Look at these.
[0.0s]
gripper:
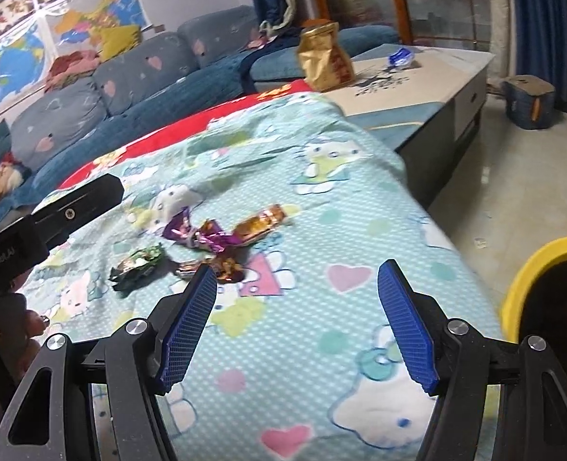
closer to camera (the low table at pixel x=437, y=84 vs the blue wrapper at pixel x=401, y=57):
The low table
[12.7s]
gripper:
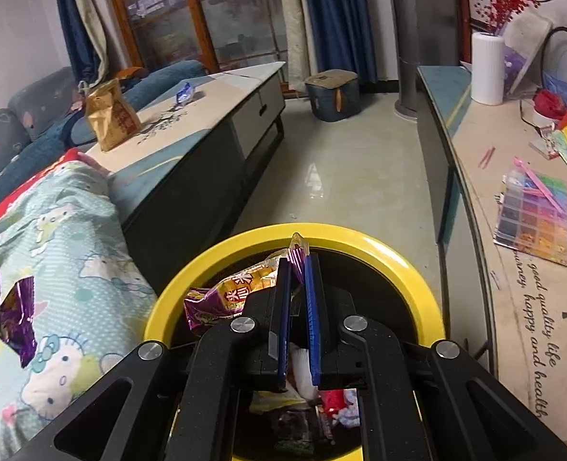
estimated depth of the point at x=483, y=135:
52 cm
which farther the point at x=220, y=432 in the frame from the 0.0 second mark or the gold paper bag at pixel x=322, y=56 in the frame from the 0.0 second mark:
The gold paper bag at pixel x=322, y=56 in the frame from the 0.0 second mark
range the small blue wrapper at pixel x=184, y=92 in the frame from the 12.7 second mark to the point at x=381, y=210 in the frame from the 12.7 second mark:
97 cm
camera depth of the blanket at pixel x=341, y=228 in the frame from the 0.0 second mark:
28 cm
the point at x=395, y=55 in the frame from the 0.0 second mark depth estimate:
108 cm
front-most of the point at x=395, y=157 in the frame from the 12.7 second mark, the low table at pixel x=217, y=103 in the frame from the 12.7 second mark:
The low table at pixel x=217, y=103 in the frame from the 12.7 second mark
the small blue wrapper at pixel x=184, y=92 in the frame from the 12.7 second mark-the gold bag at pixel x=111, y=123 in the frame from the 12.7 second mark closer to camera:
The gold bag
